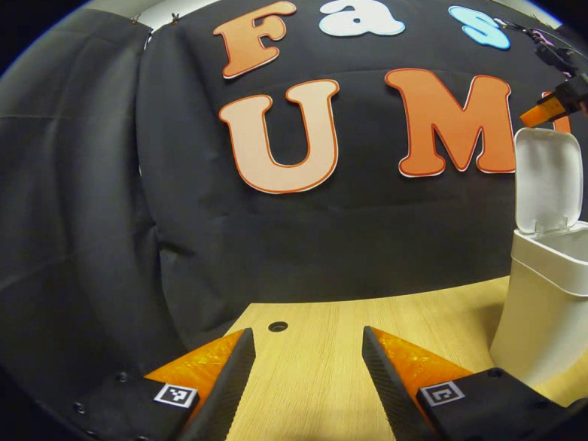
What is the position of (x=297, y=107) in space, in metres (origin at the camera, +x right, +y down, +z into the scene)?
(0.006, -0.318, 0.536)

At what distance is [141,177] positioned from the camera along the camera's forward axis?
0.579m

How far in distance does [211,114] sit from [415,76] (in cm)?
56.0

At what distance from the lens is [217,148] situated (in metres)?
0.624

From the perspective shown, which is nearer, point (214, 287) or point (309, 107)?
point (309, 107)

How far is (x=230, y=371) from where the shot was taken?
8.9 centimetres

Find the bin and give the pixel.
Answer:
(559, 306)

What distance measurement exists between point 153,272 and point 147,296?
3.17 inches

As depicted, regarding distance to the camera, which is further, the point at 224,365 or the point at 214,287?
the point at 214,287

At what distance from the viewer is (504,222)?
45.3 centimetres

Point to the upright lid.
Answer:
[548, 178]

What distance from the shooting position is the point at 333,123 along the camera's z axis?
1.717ft

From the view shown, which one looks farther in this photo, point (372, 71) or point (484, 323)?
point (372, 71)

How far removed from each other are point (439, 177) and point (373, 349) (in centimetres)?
52.1

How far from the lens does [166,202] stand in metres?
0.604

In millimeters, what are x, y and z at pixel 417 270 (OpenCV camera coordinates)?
(328, 150, 569)

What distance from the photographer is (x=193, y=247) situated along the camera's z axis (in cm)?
63.7

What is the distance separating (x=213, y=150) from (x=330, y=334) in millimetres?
629

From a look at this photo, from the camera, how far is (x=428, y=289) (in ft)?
1.895
